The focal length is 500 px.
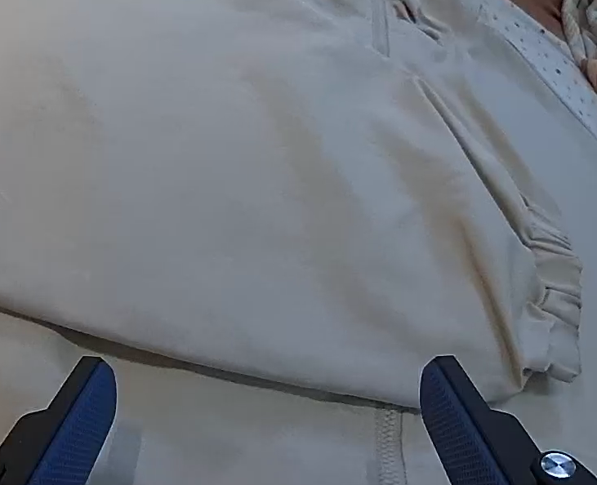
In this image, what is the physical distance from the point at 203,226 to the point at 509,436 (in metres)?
0.14

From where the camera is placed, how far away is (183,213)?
18.7 cm

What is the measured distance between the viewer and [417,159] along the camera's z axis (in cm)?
26.7

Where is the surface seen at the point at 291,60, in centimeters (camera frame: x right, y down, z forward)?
(-0.3, -9.9, 26.1)

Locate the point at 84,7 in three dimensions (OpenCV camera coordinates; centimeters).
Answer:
(-10.5, -11.7, 21.3)

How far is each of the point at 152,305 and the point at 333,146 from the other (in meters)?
0.12

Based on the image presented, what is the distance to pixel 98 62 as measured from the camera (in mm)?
204

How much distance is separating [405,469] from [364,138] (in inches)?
6.45

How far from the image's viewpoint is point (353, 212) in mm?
228

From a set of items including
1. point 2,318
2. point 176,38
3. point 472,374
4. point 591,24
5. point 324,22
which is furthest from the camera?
point 591,24

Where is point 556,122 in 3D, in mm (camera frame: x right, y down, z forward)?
(241, -108, 412)

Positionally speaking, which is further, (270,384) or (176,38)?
(176,38)

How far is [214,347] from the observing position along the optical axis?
0.17 meters

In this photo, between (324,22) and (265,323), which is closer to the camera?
(265,323)

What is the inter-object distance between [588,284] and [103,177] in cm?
31.6

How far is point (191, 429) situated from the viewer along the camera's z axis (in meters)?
0.15

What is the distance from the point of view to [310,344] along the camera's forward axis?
0.18 meters

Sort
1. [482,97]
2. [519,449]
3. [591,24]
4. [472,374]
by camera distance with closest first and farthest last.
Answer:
[519,449]
[472,374]
[482,97]
[591,24]

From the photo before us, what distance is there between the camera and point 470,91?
1.127ft

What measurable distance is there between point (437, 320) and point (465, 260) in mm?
35

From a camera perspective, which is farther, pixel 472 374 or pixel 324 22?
pixel 324 22

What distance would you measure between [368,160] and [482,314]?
9.5 cm

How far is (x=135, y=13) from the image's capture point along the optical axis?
22.7 cm
